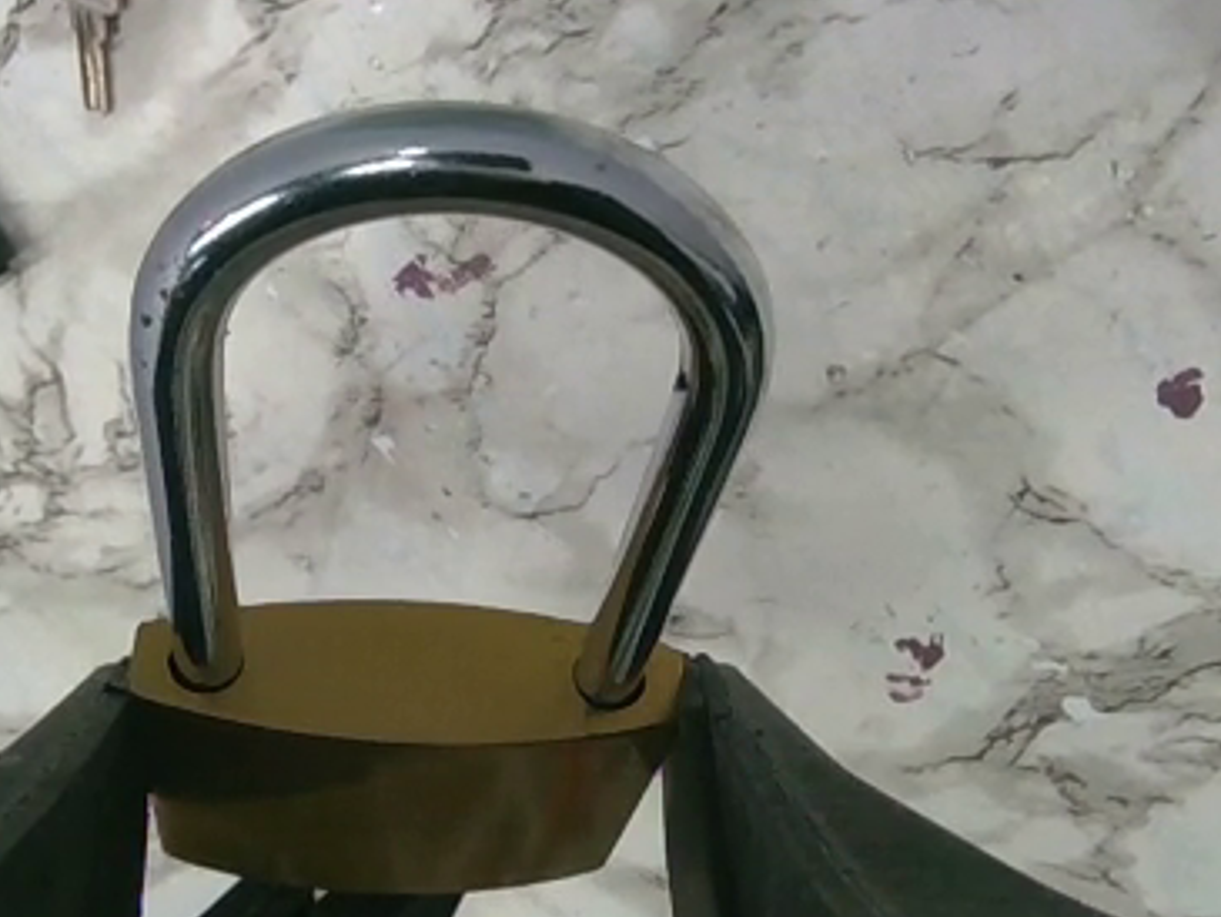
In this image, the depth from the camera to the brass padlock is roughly 5.2 inches.
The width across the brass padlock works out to 2.0 inches.
